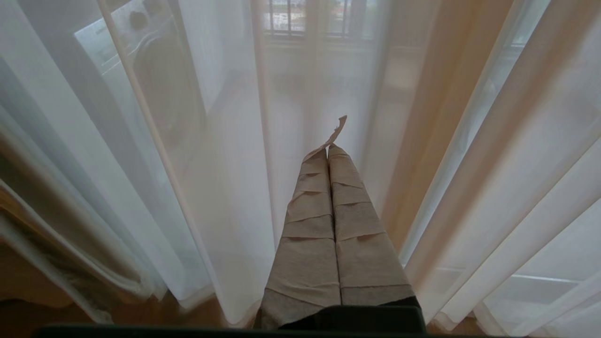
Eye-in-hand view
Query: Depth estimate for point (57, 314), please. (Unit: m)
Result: 1.038 m
